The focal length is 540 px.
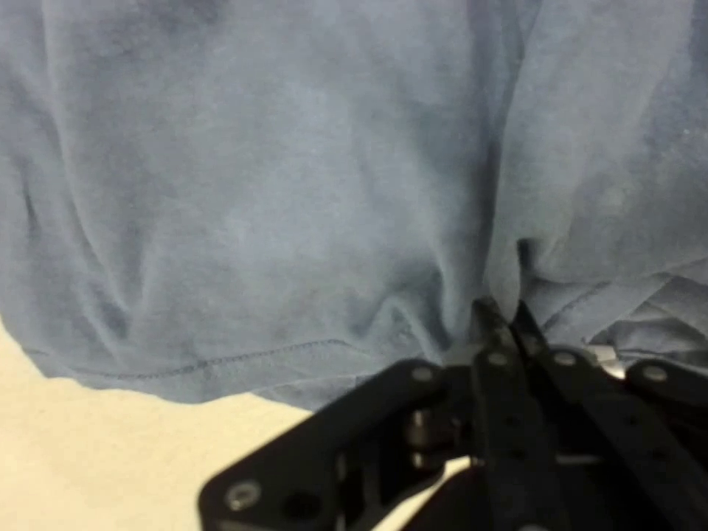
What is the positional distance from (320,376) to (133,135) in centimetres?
10.8

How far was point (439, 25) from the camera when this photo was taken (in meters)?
0.151

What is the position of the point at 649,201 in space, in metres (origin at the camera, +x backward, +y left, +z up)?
(-0.151, -0.086, 0.019)

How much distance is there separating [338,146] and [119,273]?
9.8cm

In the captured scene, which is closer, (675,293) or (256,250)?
(675,293)

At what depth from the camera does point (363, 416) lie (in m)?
0.106

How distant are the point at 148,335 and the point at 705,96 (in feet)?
0.663

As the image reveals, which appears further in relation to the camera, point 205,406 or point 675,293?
point 205,406

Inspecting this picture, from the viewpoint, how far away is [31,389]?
269 millimetres

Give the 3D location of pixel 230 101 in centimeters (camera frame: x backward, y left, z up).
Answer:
(-17.7, 3.9, 5.3)

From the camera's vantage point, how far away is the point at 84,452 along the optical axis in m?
0.284

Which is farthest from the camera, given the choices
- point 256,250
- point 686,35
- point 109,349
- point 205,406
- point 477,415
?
point 205,406

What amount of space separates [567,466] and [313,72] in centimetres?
13.0

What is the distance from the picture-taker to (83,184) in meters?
0.194

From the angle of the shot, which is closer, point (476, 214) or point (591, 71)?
point (591, 71)

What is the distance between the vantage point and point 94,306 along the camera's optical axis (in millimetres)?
220

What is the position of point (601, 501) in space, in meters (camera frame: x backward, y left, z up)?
(-0.084, -0.040, -0.038)

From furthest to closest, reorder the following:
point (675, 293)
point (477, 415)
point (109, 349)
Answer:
point (109, 349), point (675, 293), point (477, 415)

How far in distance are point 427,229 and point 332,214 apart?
1.28 inches

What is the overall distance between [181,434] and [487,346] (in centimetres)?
18.4

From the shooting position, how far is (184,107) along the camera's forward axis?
7.13 inches

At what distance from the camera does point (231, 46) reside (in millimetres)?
170

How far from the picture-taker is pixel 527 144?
0.488 feet
